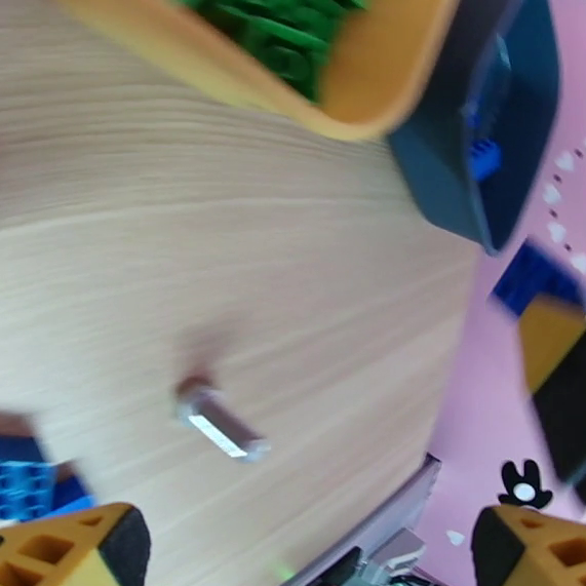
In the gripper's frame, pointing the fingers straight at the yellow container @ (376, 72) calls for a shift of 2.7 cm right and 10.5 cm up.
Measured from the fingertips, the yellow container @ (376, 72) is 16.8 cm away.
